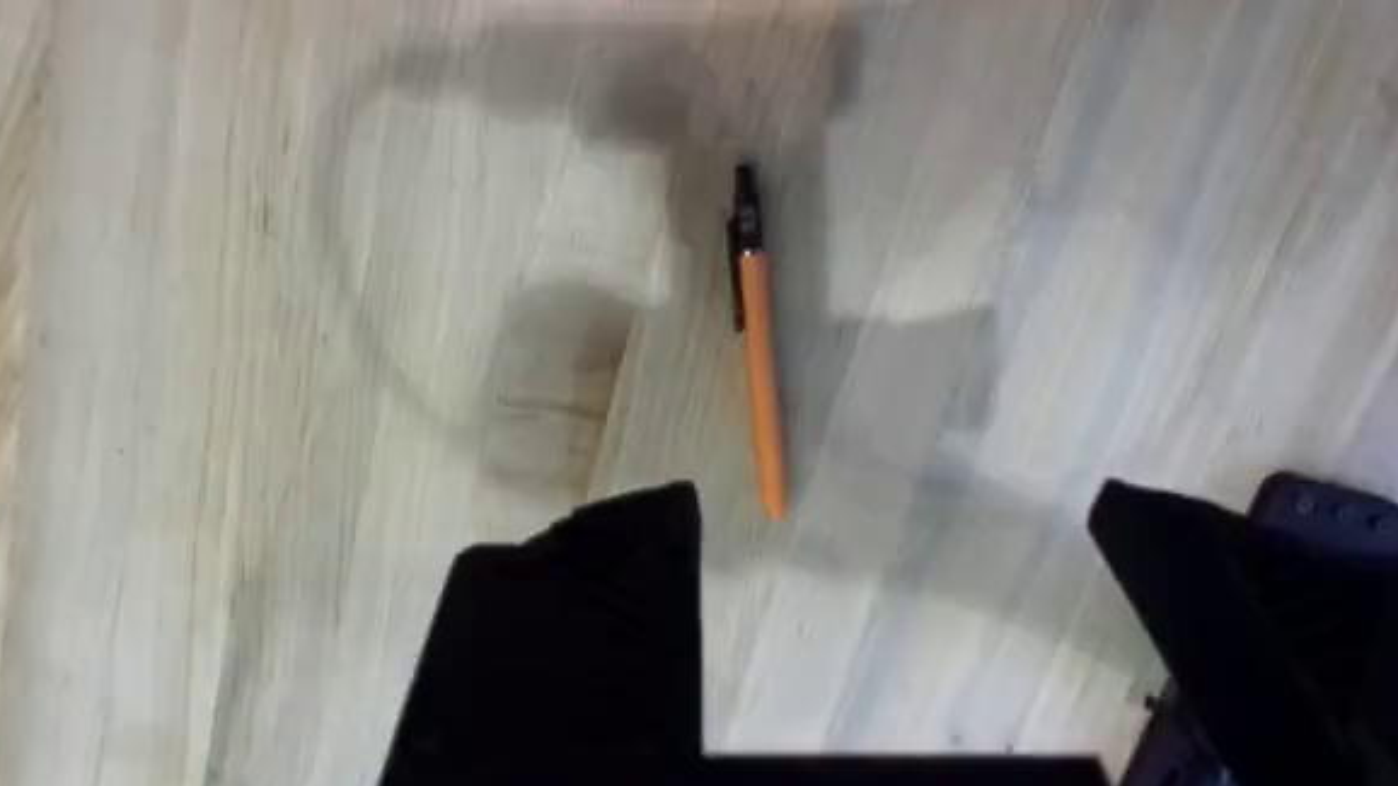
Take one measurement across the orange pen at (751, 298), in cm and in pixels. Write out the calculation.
True span: about 14.5 cm
Edges: (739, 166), (773, 519)
Span in pixels = sqrt((773 - 739)^2 + (519 - 166)^2) = 355 px
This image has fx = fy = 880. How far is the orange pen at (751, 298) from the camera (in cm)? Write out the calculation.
Distance = focal length * true span / span in pixels = 880 * 14.5 / 355 = 35.9 cm
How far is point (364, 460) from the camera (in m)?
0.369
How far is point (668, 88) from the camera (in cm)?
33.3
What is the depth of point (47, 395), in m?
0.355
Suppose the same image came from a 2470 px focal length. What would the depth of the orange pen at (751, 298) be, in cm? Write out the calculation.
Distance = focal length * true span / span in pixels = 2470 * 14.5 / 355 = 100.9 cm
